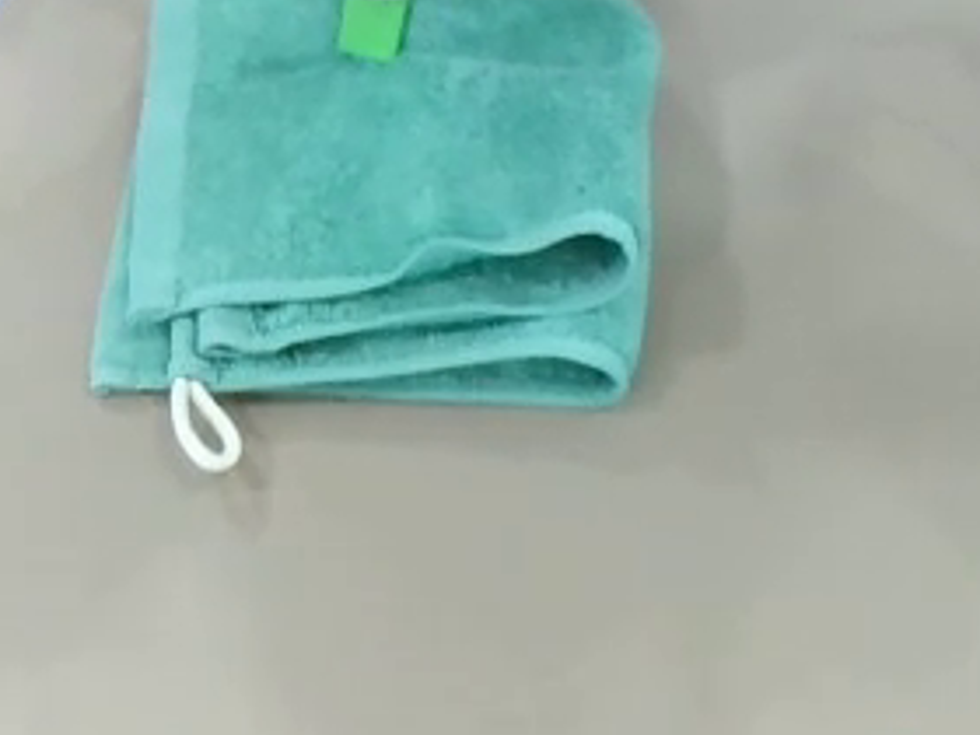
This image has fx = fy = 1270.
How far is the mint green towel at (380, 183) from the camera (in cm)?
44.5
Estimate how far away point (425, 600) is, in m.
0.365
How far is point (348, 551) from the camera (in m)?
0.373
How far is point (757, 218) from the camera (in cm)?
43.7
